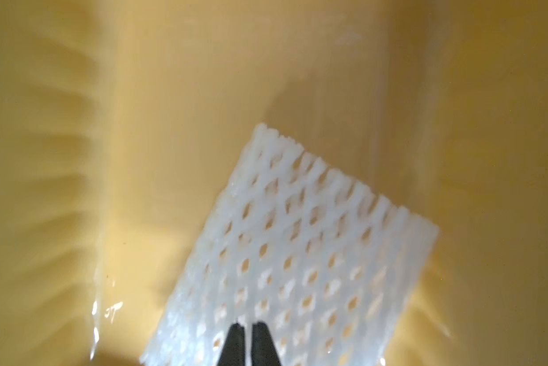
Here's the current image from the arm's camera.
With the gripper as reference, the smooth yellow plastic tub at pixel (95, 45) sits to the left.
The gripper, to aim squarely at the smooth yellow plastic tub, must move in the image up.
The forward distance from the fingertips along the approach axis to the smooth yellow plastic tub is 6.7 cm.
